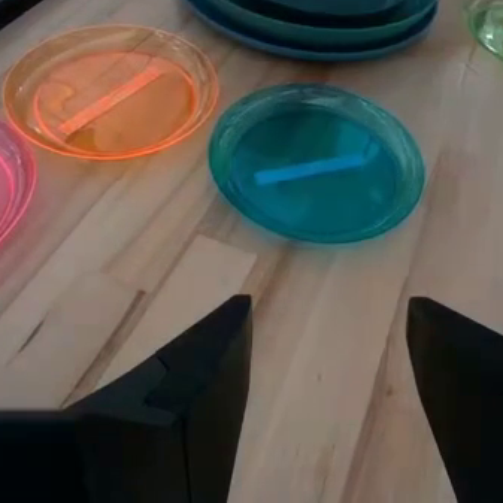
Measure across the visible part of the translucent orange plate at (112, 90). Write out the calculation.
True size: about 16.3 cm
Edge pixels: (3, 92), (217, 92)
Size in the image = 217 - 3 = 214 px
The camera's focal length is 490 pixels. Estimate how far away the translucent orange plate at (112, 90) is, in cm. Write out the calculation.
Depth = focal length * true size / size in the image = 490 * 16.3 / 214 = 37.3 cm
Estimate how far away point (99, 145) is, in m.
0.350
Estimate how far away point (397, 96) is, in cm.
42.4
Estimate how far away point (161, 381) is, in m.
0.066
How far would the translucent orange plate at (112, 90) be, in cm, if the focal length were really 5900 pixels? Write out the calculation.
Depth = focal length * true size / size in the image = 5900 * 16.3 / 214 = 449.4 cm
